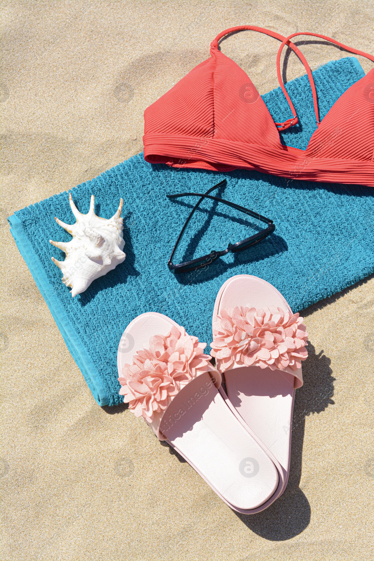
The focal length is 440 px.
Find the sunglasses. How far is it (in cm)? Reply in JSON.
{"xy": [230, 246], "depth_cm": 49.4}
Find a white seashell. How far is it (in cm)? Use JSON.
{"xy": [90, 247], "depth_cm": 48.0}
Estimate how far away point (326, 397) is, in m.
0.52
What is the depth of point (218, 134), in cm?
50.0
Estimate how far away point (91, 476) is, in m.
0.51
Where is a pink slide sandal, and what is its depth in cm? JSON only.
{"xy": [259, 359], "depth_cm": 45.8}
